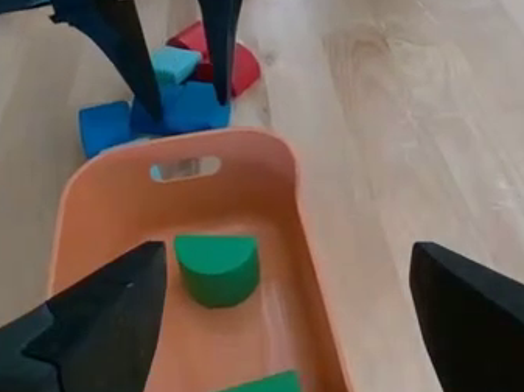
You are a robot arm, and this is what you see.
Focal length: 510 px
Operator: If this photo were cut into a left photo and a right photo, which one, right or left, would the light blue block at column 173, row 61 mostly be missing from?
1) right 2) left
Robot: 1) right
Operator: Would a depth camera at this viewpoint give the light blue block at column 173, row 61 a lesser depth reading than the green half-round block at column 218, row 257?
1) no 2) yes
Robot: 1) no
